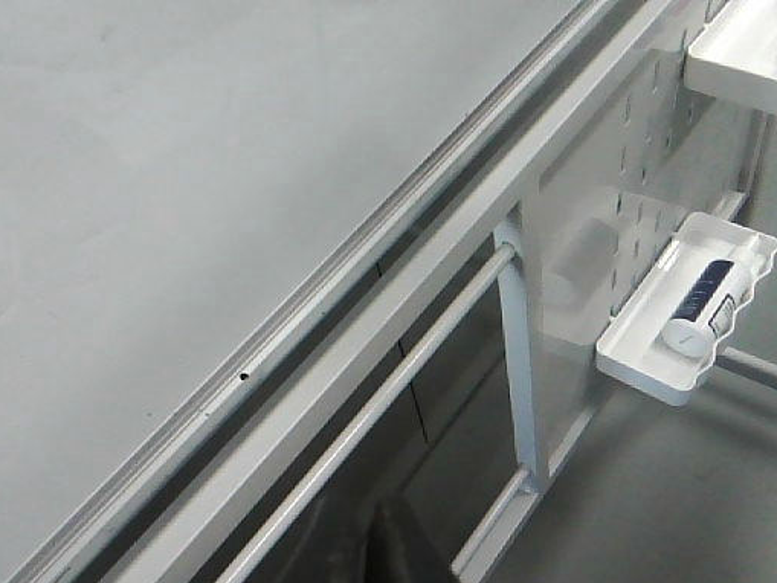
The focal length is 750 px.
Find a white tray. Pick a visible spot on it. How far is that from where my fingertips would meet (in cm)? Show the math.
Where the fingertips would meet: at (360, 549), depth ~ 11.6 cm
White tray: at (637, 359), depth ~ 64.1 cm
Ahead = object depth - fingertip depth = 64.1 - 11.6 = 52.5 cm
Right of the fingertips ~ 23.3 cm
Down from the fingertips ~ -1.3 cm
Distance = sqrt(ahead**2 + right**2 + down**2) = sqrt(52.5**2 + 23.3**2 + (-1.3)**2) = 57.5 cm
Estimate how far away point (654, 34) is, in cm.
46.0
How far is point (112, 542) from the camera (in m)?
0.257
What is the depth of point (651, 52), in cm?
48.5
